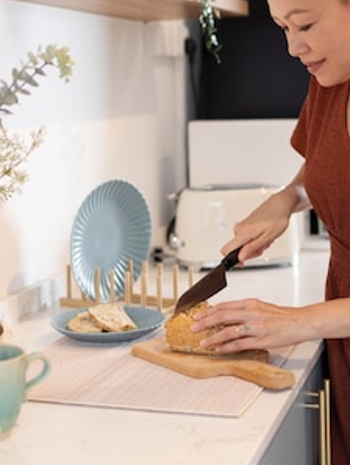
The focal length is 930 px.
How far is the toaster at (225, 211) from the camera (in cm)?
217.6
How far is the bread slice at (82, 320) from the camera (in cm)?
157.4
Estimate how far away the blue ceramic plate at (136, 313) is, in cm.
160.0
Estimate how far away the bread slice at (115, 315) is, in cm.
158.7
